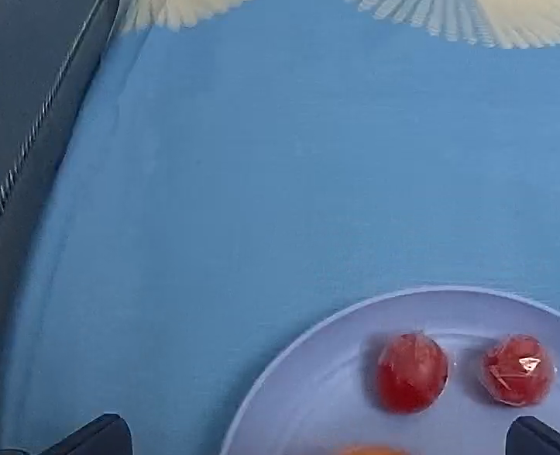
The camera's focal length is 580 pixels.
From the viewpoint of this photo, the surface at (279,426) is 222 mm away.
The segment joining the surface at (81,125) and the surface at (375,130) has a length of 183 mm.
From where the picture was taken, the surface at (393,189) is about 322 mm away.
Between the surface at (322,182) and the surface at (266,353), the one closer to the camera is the surface at (266,353).
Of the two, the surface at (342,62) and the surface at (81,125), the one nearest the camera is the surface at (81,125).
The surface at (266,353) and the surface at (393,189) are 124 mm apart.
